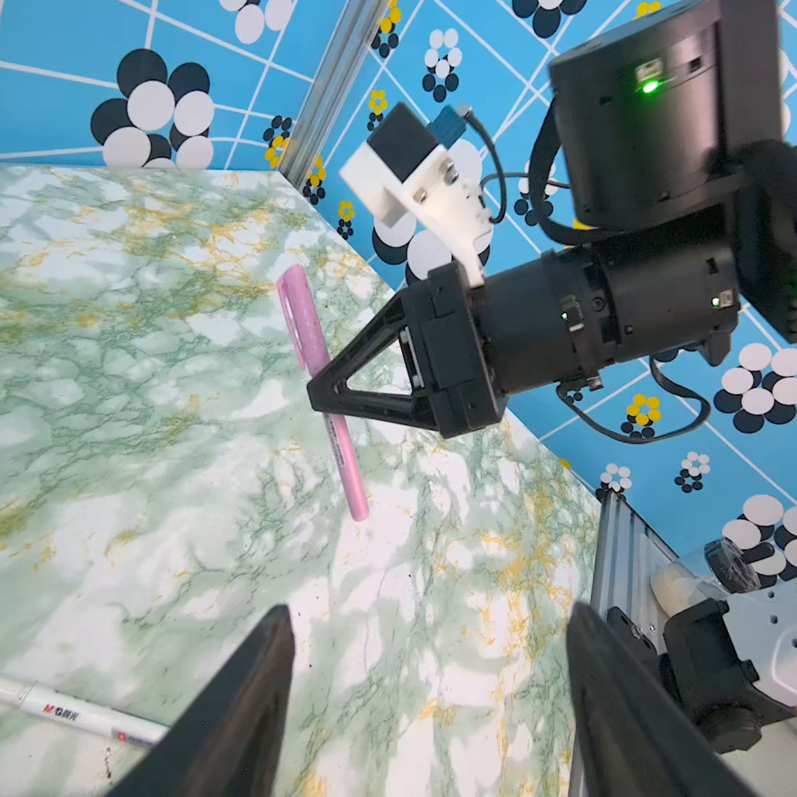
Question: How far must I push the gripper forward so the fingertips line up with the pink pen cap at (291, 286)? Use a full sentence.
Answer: Measured along the approach axis, the fingertips are short of the pink pen cap at (291, 286) by 172 mm.

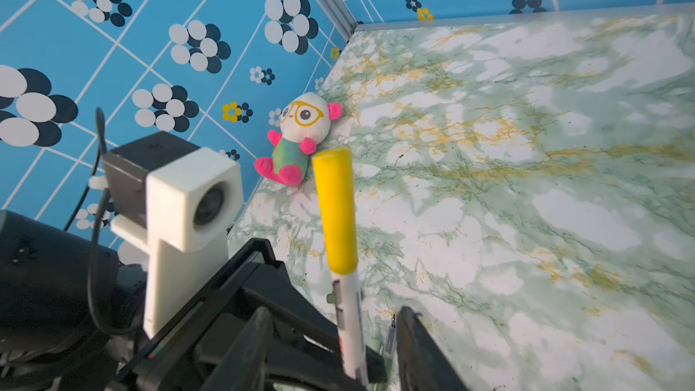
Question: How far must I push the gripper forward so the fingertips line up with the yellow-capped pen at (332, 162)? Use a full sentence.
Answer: Measured along the approach axis, the fingertips are short of the yellow-capped pen at (332, 162) by 10 mm.

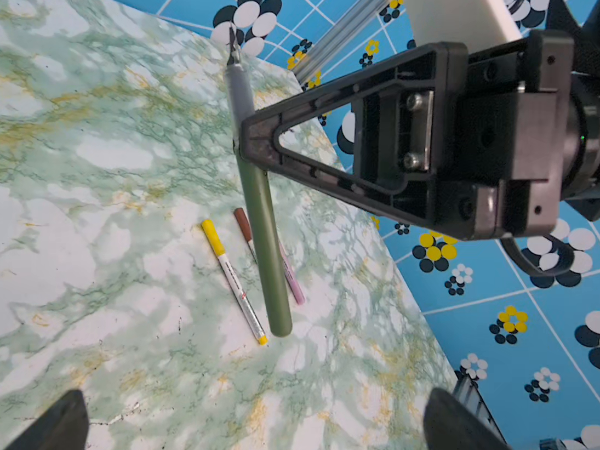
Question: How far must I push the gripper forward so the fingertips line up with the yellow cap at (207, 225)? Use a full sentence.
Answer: Measured along the approach axis, the fingertips are short of the yellow cap at (207, 225) by 296 mm.

